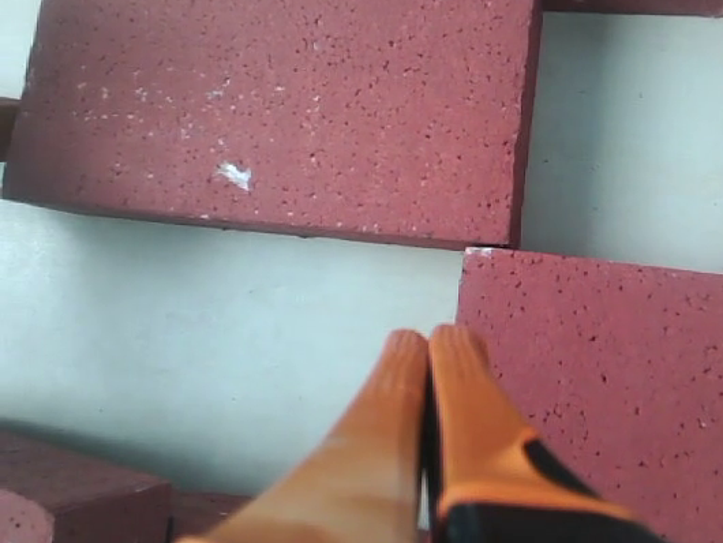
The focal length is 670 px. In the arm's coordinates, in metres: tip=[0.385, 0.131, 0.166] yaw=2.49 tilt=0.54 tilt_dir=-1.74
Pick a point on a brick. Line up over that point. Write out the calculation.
Brick: at (334, 98)
Where the gripper would land: (522, 329)
Offset right in the picture: about -0.081 m
Offset up in the picture: about 0.093 m
Picture right, in the arm's axes = (cos(yaw), sin(yaw)) = (cos(2.49), sin(2.49)) = (-0.795, 0.606)
Picture up, in the arm's axes = (-sin(yaw), cos(yaw)) = (-0.606, -0.795)
Move = offset right * picture right + offset up * picture up = -0.081 * (-0.795, 0.606) + 0.093 * (-0.606, -0.795) = (0.008, -0.123) m
New position = tip + move = (0.385, 0.131) + (0.008, -0.123) = (0.393, 0.008) m
Distance to move = sqrt(0.008^2 + (-0.123)^2) = 0.123 m
Lined up to begin with (within 0.02 m)? 0.123 >= 0.02, so no
